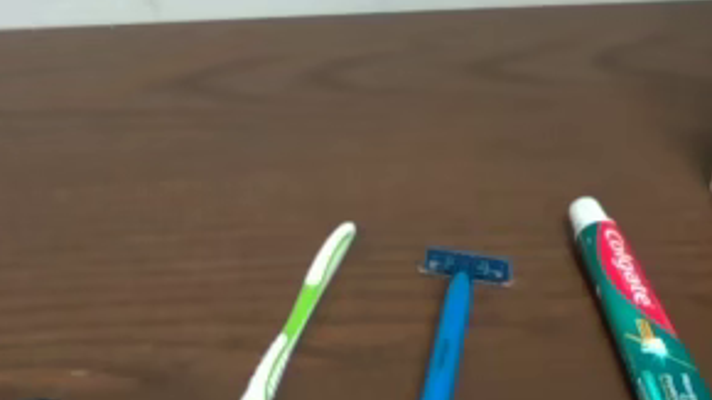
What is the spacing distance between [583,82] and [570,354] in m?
0.251

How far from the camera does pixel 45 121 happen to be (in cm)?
49.0

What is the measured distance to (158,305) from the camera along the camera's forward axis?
361mm

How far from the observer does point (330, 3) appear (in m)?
0.609

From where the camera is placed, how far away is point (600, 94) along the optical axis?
509 millimetres

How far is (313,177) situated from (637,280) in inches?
7.19

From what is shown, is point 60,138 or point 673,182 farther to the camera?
point 60,138

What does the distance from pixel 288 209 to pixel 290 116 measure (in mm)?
95

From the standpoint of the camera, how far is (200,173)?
0.444 meters

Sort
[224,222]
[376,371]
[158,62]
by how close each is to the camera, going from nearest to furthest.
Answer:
[376,371] → [224,222] → [158,62]

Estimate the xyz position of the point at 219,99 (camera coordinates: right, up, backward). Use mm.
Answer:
(-84, 64, -510)

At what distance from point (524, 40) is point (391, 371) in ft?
1.085

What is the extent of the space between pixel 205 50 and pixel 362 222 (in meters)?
0.226

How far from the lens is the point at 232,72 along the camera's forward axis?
0.538 meters

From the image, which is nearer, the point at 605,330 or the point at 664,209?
the point at 605,330

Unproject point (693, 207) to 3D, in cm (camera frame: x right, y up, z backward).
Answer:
(18.0, -0.4, -41.0)

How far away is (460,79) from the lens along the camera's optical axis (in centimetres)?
52.6

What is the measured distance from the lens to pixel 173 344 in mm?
341

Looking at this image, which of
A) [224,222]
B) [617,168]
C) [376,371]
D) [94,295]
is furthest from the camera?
[617,168]

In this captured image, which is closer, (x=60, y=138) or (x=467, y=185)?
(x=467, y=185)

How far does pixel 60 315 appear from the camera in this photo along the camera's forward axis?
35.7cm

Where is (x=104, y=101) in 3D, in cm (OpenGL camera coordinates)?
(-15.5, 6.2, -50.9)

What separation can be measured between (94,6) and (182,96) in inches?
5.36
